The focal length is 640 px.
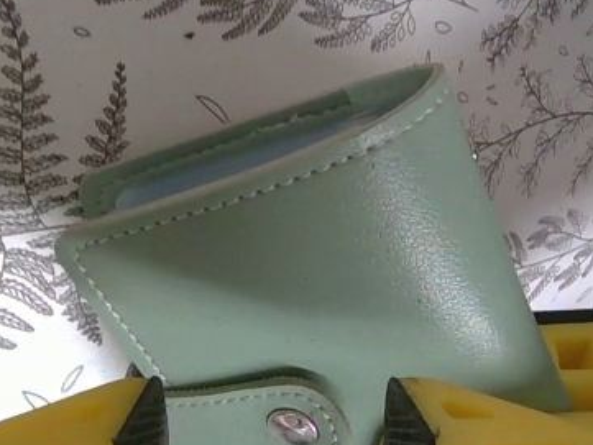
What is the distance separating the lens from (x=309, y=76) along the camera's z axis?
154mm

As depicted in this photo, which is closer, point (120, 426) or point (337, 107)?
point (120, 426)

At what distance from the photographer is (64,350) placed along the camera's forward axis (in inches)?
5.44

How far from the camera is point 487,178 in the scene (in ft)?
0.685

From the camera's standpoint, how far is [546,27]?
0.670 ft

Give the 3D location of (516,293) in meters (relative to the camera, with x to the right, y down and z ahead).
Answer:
(0.039, 0.012, 0.117)

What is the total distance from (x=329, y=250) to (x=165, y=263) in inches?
1.09

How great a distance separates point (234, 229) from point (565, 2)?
16.0 cm

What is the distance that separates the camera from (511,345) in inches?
4.62

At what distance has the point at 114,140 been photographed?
130mm

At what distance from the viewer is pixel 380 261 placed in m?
0.105

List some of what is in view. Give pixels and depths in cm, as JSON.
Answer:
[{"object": "card holder", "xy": [307, 256], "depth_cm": 10.5}]

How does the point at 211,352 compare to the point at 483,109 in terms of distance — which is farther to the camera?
the point at 483,109

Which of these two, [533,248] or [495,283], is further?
[533,248]

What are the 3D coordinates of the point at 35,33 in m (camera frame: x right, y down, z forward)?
(-0.048, -0.035, 0.114)

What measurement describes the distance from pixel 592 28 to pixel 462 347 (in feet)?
0.509

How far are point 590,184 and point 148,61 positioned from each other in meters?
0.187

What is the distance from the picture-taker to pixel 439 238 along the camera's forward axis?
105 millimetres
